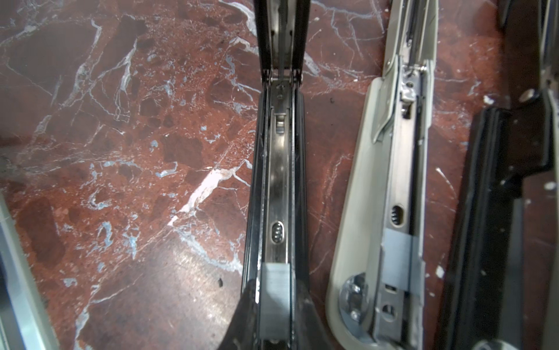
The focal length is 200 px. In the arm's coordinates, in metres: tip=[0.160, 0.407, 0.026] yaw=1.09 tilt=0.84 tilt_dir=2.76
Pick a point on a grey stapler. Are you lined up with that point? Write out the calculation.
Grey stapler: at (399, 181)
Where the gripper would land if it went straight down: (269, 288)
Gap right in the image ≈ 0.064 m
Gap up in the image ≈ 0.044 m
Image right, in the arm's axes = (cos(yaw), sin(yaw)) = (cos(1.09), sin(1.09)) = (0.462, 0.887)
Image up, in the arm's axes = (-sin(yaw), cos(yaw)) = (-0.887, 0.462)
Move = gap right * image right + gap up * image up = 0.064 * (0.462, 0.887) + 0.044 * (-0.887, 0.462) = (-0.009, 0.077) m
Target = tip + move = (0.160, 0.407) + (-0.009, 0.077) = (0.151, 0.484) m
Distance to move = sqrt((-0.009)^2 + 0.077^2) = 0.078 m
Lined up (within 0.02 m)? 0.078 >= 0.02, so no
